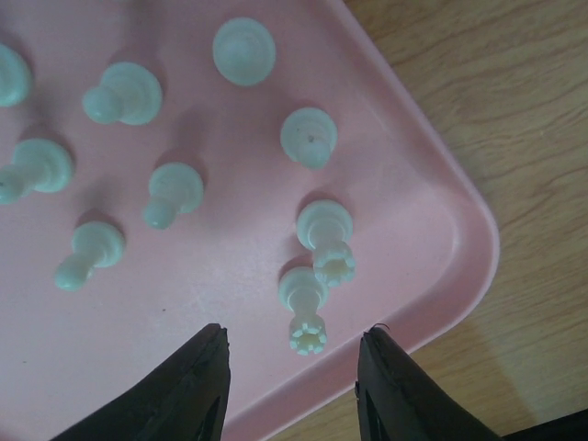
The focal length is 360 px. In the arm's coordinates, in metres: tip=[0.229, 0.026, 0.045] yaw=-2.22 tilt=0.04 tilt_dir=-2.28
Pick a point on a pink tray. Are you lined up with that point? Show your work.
Pink tray: pixel (74, 349)
Spot straight below the gripper: (297, 317)
Offset right in the image ≈ -0.087 m
Offset up in the image ≈ -0.034 m
Image right, in the arm's axes = (cos(yaw), sin(yaw)) = (cos(-2.22), sin(-2.22)) = (-0.605, -0.797)
Image up, in the arm's axes = (-sin(yaw), cos(yaw)) = (0.797, -0.605)
Move = offset right × image right + offset up × image up = -0.087 × (-0.605, -0.797) + (-0.034) × (0.797, -0.605) = (0.026, 0.090) m
Target = tip + move = (0.229, 0.026) + (0.026, 0.090) = (0.255, 0.116) m
Distance to move = √(0.026² + 0.090²) = 0.094 m
Lined up (within 0.02 m)? 0.094 ≥ 0.02, so no
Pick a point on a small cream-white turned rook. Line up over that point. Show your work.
Small cream-white turned rook: pixel (323, 224)
Spot straight below the gripper: (297, 317)
Offset right in the image ≈ 0.007 m
Offset up in the image ≈ 0.023 m
Image right, in the arm's axes = (cos(yaw), sin(yaw)) = (cos(-2.22), sin(-2.22)) = (-0.605, -0.797)
Image up, in the arm's axes = (-sin(yaw), cos(yaw)) = (0.797, -0.605)
Move = offset right × image right + offset up × image up = 0.007 × (-0.605, -0.797) + 0.023 × (0.797, -0.605) = (0.014, -0.019) m
Target = tip + move = (0.229, 0.026) + (0.014, -0.019) = (0.243, 0.007) m
Distance to move = √(0.014² + (-0.019)²) = 0.024 m
Lined up to begin with (within 0.02 m)? 0.024 ≥ 0.02, so no
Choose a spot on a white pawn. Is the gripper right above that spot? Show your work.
White pawn: pixel (96, 241)
Spot straight below the gripper: (297, 317)
Offset right in the image ≈ -0.063 m
Offset up in the image ≈ 0.018 m
Image right, in the arm's axes = (cos(yaw), sin(yaw)) = (cos(-2.22), sin(-2.22)) = (-0.605, -0.797)
Image up, in the arm's axes = (-sin(yaw), cos(yaw)) = (0.797, -0.605)
Move = offset right × image right + offset up × image up = -0.063 × (-0.605, -0.797) + 0.018 × (0.797, -0.605) = (0.052, 0.039) m
Target = tip + move = (0.229, 0.026) + (0.052, 0.039) = (0.281, 0.065) m
Distance to move = √(0.052² + 0.039²) = 0.065 m
Lined up (within 0.02 m)? 0.065 ≥ 0.02, so no
